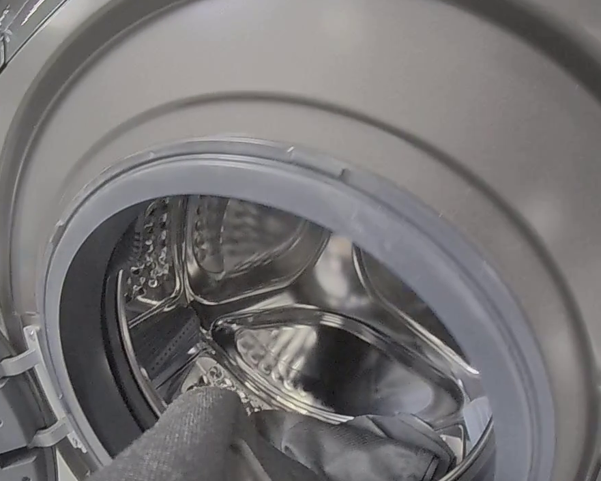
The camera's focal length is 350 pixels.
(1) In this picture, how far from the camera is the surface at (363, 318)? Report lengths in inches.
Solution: 17.9 in
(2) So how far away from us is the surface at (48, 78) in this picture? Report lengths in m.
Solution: 0.161 m
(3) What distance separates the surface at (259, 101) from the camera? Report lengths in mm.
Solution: 136 mm
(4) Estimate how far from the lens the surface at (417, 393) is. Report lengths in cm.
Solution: 48.7 cm
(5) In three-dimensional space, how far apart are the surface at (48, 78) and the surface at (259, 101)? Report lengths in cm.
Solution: 13.6 cm
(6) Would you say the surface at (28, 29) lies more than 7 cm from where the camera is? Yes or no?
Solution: yes
